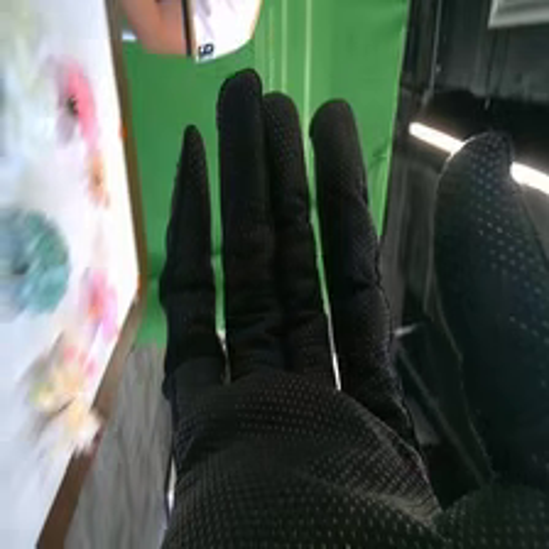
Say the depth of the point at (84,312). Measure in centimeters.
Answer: 28.7 centimeters
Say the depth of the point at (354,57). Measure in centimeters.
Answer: 143.5 centimeters
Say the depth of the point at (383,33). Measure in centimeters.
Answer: 145.1 centimeters
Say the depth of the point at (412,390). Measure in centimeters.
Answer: 328.4 centimeters
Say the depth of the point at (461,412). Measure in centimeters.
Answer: 257.1 centimeters
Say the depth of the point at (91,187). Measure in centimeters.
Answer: 31.2 centimeters
